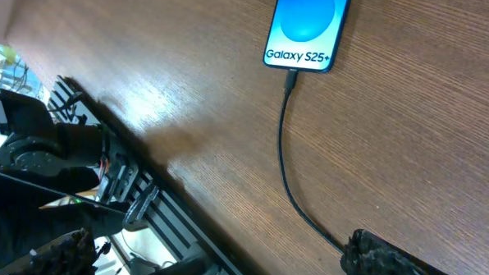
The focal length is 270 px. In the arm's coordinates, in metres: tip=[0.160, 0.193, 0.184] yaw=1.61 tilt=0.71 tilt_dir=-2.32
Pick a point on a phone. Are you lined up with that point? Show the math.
Phone: pixel (309, 16)
Going straight down, the gripper lands at: (328, 188)
Gap right in the image ≈ -0.012 m
Gap up in the image ≈ 0.172 m
Image right, in the arm's axes = (cos(yaw), sin(yaw)) = (cos(1.61), sin(1.61)) = (-0.039, 0.999)
Image up, in the arm's axes = (-sin(yaw), cos(yaw)) = (-0.999, -0.039)
Move = gap right × image right + gap up × image up = -0.012 × (-0.039, 0.999) + 0.172 × (-0.999, -0.039) = (-0.171, -0.019) m
New position = tip + move = (0.160, 0.193) + (-0.171, -0.019) = (-0.011, 0.174) m
Length of the move = √((-0.171)² + (-0.019)²) = 0.172 m
Lined up (within 0.02 m)? 0.172 ≥ 0.02, so no
